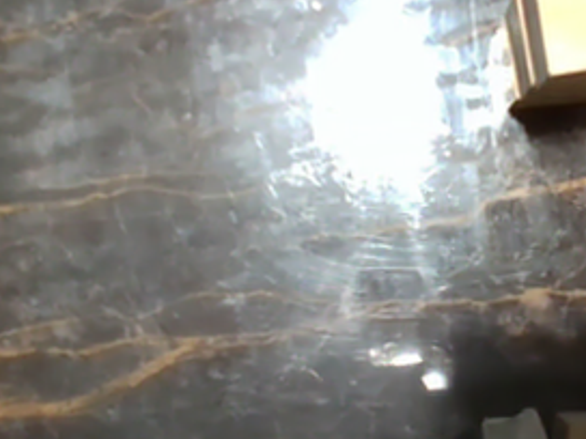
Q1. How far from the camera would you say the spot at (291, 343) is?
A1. 229 mm.

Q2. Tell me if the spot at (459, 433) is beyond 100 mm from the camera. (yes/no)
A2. Yes.

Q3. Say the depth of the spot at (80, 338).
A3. 235 mm.

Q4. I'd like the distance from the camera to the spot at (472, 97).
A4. 225 mm.

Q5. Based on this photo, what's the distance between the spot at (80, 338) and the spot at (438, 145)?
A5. 94 mm.

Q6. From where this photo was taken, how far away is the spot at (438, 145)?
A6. 226 mm.

